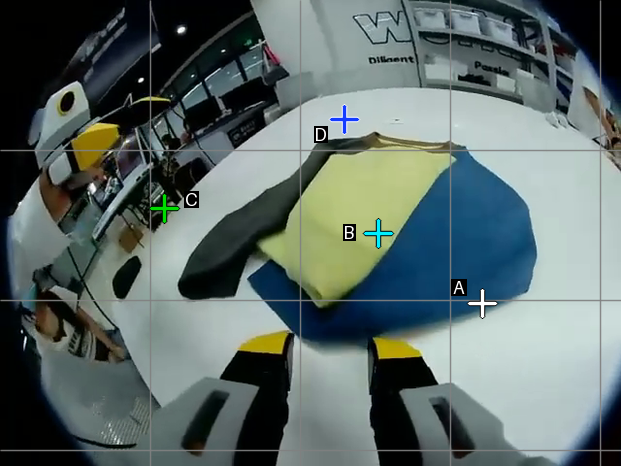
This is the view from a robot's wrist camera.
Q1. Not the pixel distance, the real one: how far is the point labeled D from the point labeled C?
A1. 394.8 centimeters

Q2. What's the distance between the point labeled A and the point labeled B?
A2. 8.7 centimeters

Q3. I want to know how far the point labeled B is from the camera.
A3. 12.1 centimeters

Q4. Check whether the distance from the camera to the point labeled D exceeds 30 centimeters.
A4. yep

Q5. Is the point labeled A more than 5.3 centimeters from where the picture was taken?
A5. yep

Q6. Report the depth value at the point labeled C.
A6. 295.9 centimeters

